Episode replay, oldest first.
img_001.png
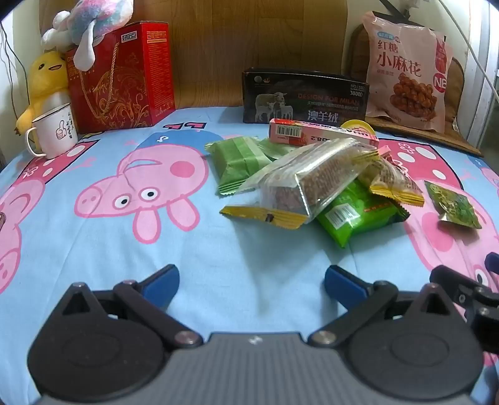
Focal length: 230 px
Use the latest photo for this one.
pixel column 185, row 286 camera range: 5.6 inches.
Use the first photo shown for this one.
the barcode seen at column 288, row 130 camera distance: 8.9 inches.
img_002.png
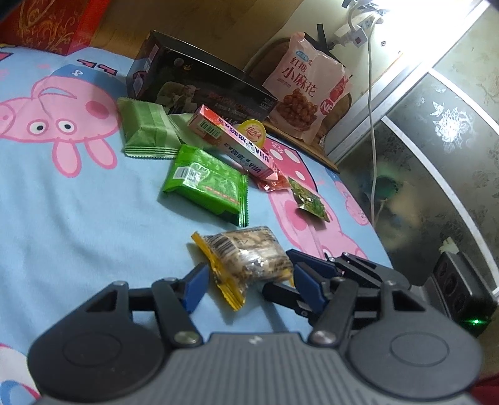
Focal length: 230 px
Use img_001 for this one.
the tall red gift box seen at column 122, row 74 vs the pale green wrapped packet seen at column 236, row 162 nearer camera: The pale green wrapped packet.
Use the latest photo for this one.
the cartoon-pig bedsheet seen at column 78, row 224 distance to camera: 4.5 inches.
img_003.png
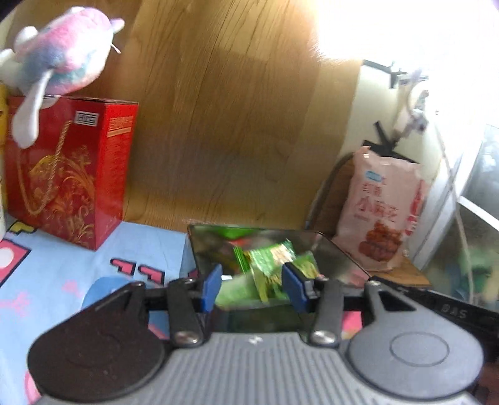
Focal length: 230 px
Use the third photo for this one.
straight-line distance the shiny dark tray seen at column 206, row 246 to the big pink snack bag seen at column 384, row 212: 13.8 inches.
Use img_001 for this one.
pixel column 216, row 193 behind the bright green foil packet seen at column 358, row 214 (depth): 2.0 inches.
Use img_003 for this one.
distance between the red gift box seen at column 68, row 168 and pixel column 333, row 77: 16.7 inches.
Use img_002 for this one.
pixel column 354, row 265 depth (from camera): 8.7 inches.
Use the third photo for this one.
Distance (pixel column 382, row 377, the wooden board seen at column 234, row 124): 14.3 inches.
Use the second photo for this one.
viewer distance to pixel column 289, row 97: 19.0 inches.
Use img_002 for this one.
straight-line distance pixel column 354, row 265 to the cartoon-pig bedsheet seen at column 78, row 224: 9.6 inches.
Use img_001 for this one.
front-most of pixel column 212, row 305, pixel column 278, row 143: Pixel column 212, row 305.
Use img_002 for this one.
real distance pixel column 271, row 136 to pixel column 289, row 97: 4.7 inches.
